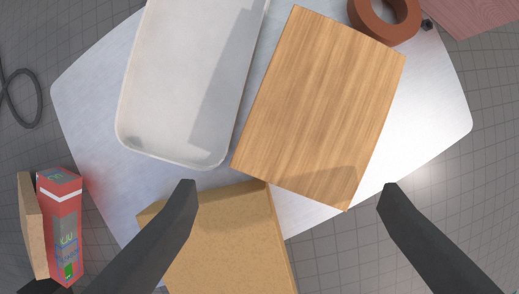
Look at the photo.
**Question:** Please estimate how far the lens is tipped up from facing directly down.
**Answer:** 7°

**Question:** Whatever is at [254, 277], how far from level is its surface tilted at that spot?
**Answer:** 0°

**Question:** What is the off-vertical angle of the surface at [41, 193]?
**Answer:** 90°

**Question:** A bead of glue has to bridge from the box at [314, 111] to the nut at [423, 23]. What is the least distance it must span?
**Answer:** 6.0 centimeters

